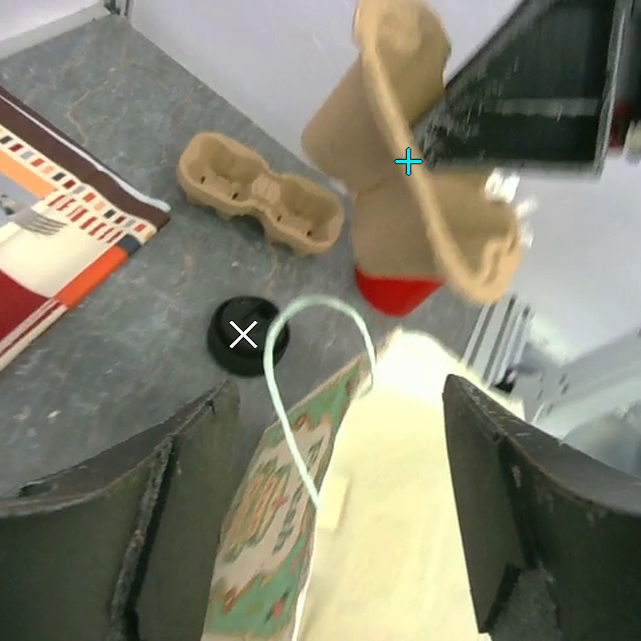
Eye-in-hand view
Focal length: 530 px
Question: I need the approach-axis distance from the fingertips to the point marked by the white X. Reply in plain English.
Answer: About 27.0 cm, forward only.

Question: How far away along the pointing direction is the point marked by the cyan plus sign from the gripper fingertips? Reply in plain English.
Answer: Close to 4.6 cm.

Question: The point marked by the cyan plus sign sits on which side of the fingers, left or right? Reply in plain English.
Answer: Pretty sure it's right.

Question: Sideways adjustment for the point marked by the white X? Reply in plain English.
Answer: From here, 10.9 cm left.

